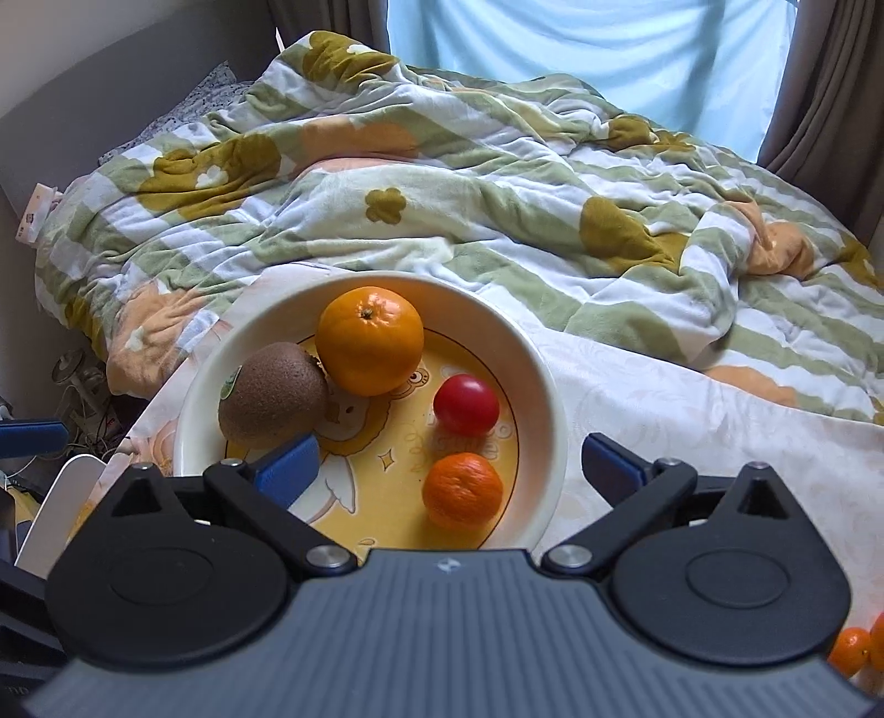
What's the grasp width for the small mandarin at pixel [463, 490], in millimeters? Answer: 35 millimeters
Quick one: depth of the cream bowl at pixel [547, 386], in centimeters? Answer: 19.1 centimeters
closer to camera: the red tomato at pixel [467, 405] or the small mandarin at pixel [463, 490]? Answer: the small mandarin
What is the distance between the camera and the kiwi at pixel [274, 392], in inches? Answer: 7.2 inches
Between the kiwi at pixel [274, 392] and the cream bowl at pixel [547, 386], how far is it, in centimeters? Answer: 13.0 centimeters
